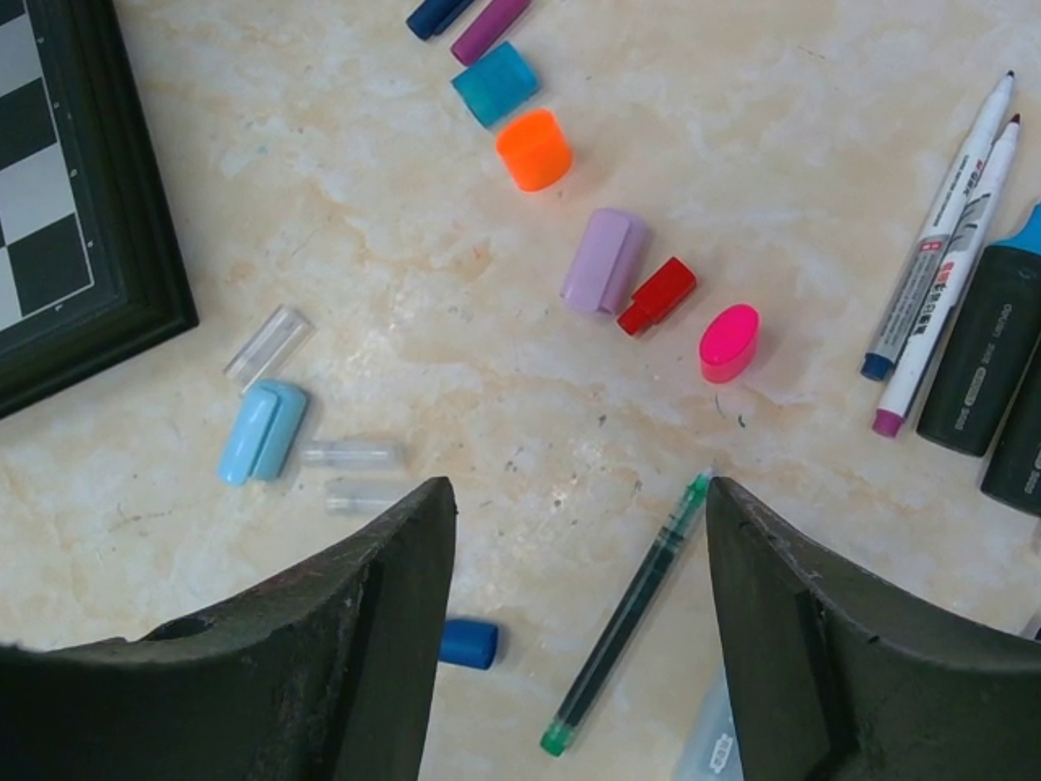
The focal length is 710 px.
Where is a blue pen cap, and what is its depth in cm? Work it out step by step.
Pixel: (496, 85)
Endpoints: (467, 107), (525, 63)
Size in pixels = sqrt((525 - 467)^2 + (107 - 63)^2) = 73 px
Physical size: about 3.1 cm
Distance from the camera = focal length * physical size / size in pixels = 710 * 3.1 / 73 = 30.2 cm
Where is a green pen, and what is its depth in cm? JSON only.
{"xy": [641, 593], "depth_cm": 25.9}
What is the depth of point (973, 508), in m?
0.251
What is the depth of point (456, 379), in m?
0.293
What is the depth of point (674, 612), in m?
0.263
